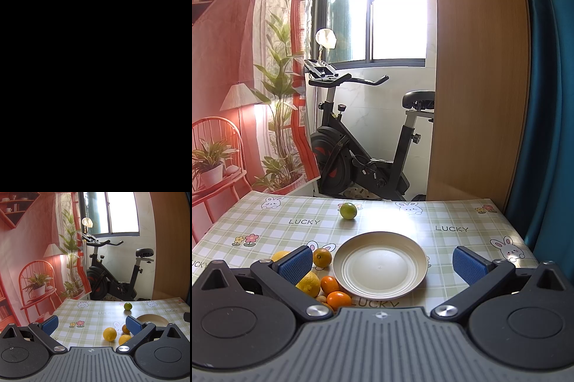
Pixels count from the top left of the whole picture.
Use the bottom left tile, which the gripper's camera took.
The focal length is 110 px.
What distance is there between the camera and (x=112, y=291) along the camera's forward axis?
145.6 cm

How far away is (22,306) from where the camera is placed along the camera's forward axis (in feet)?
2.517

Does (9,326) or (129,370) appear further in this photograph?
(9,326)

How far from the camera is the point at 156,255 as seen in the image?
2.291ft

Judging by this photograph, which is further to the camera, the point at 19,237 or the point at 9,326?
the point at 19,237

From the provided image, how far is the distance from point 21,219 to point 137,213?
1.327m

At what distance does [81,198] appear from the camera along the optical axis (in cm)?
152.5

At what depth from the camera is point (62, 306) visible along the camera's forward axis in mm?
688

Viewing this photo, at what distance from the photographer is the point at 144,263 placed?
134.4cm

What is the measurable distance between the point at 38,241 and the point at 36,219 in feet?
0.744

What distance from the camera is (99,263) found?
1.395 metres

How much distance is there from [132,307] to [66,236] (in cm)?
97.3

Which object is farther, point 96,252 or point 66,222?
point 96,252

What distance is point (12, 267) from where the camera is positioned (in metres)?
0.653

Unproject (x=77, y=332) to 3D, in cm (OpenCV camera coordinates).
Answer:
(-7.8, 21.0, 46.5)

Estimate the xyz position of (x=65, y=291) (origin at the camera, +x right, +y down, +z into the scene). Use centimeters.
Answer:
(-33.7, 4.9, 120.5)

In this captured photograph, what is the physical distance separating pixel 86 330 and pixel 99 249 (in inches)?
53.70

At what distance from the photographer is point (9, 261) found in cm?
62.5

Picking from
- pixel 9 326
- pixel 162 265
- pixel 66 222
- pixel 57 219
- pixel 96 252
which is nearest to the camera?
pixel 9 326

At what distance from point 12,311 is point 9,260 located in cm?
40.4

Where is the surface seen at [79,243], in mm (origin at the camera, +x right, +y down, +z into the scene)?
(-183, -528, 1245)

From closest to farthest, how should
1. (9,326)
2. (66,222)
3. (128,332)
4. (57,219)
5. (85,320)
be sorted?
1. (9,326)
2. (128,332)
3. (85,320)
4. (57,219)
5. (66,222)

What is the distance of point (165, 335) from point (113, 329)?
0.370m
